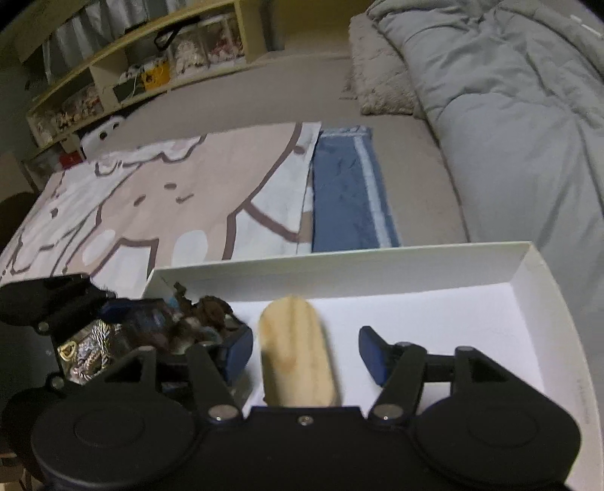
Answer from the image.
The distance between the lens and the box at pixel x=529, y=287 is 178 mm.
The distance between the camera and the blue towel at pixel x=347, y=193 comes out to 303 mm.
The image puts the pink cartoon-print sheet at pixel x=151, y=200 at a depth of 357 mm.
